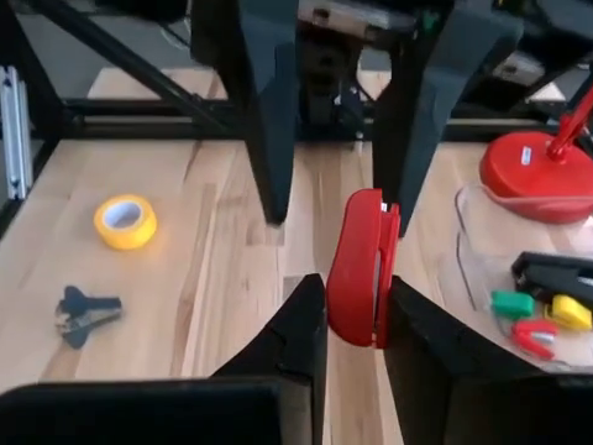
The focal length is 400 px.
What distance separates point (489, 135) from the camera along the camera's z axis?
0.565m

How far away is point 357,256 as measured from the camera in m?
0.097

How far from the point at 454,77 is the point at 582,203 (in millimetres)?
444

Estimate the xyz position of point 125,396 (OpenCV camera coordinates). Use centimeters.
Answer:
(-1.5, 1.5, 3.6)

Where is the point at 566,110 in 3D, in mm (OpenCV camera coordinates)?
(403, -167, 568)

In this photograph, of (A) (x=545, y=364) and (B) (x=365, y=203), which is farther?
(A) (x=545, y=364)

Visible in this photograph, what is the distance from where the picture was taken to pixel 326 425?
33.7 cm

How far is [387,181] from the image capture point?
13.2 cm

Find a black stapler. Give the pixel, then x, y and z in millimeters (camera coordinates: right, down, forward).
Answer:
[578,272], at (291, 52, 392)

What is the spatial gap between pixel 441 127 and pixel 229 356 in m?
0.315

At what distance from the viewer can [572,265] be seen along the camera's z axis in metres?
0.389

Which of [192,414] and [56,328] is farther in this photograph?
[56,328]

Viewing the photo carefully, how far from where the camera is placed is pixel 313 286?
0.097 m

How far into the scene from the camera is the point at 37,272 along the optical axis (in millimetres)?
443

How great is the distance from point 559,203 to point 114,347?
20.27 inches

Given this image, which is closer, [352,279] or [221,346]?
[352,279]

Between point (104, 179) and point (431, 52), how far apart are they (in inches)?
19.73

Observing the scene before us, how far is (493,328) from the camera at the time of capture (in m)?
0.388
